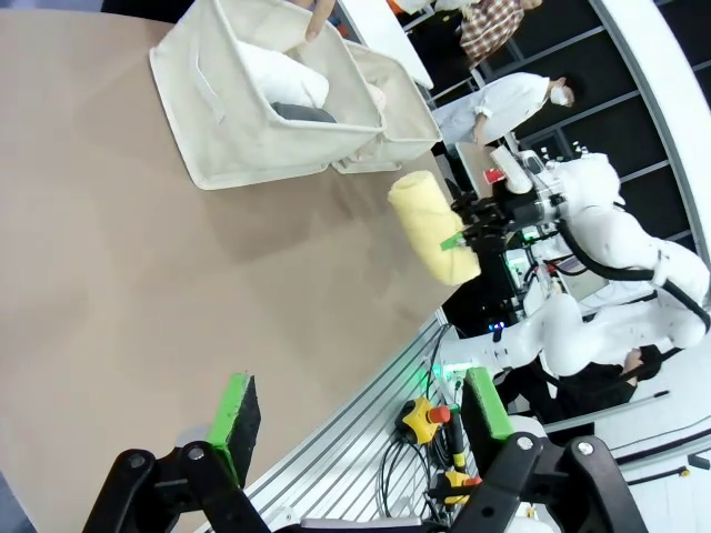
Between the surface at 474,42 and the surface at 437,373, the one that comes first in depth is the surface at 437,373.
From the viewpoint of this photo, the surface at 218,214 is 45 cm away.
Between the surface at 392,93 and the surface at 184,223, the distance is 63 cm.
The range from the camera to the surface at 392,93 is 86 cm.
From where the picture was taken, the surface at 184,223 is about 41 cm away.
